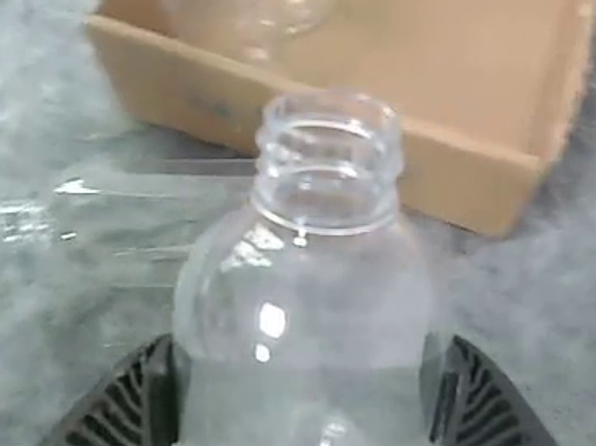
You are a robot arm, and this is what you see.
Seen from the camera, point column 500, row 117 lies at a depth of 29.2cm.
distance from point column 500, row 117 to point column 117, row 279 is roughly 16.1cm
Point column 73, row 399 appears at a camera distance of 24.2cm.
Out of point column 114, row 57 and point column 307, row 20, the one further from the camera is point column 307, row 20.
